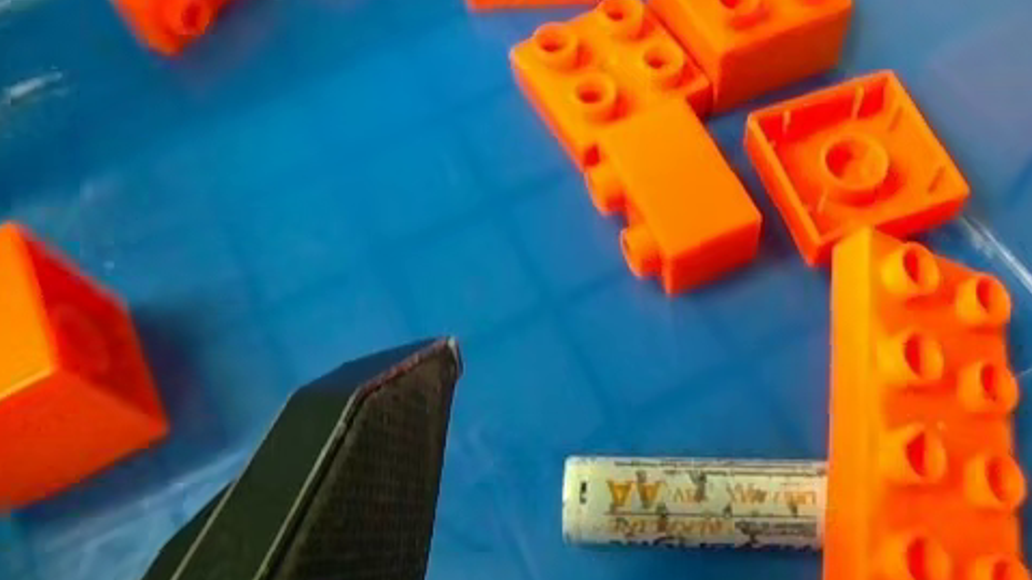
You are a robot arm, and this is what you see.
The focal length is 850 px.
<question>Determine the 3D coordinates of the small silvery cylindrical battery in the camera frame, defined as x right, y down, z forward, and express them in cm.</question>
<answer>(0.9, 3.1, 13.8)</answer>
